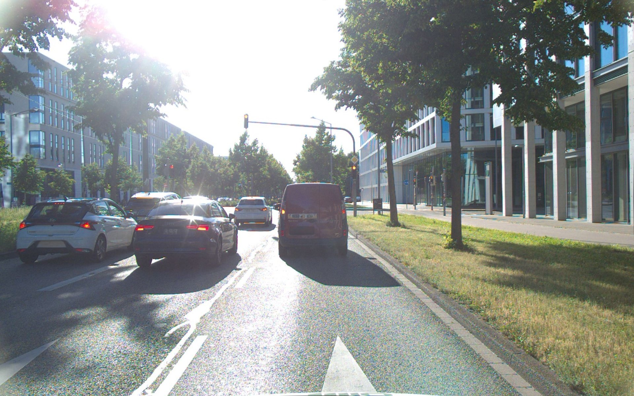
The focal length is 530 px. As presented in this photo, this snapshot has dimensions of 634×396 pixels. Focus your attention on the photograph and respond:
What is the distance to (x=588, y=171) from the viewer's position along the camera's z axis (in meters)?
27.7

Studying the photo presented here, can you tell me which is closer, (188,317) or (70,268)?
(188,317)

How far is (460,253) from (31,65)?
40.4ft

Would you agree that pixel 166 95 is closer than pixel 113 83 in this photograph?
No

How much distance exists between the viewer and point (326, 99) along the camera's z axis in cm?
2555

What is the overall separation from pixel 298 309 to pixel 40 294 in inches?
175

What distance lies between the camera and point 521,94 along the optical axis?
41.2ft

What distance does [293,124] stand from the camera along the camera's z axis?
33.8 metres

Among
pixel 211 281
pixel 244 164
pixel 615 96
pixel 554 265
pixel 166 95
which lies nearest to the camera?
pixel 211 281

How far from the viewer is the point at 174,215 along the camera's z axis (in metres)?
10.9

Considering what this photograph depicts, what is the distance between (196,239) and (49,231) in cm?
372

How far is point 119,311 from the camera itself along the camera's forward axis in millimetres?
7190

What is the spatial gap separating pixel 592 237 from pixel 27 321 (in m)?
17.3

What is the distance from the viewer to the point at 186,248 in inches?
411

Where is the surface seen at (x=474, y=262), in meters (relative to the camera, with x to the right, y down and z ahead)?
(3.10, 1.32, 10.85)

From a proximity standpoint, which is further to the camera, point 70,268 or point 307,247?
point 307,247

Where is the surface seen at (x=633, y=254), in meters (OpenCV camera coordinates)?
(6.83, 1.26, 11.71)

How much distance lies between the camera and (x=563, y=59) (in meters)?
12.1

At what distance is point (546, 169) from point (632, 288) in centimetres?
3128

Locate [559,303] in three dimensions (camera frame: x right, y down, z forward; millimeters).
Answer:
(2993, 1304, 6720)

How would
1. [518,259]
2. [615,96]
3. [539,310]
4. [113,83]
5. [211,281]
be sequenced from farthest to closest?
[615,96] > [113,83] > [518,259] > [211,281] > [539,310]

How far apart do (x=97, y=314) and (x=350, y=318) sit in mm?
3360

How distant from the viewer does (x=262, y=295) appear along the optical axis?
8176mm
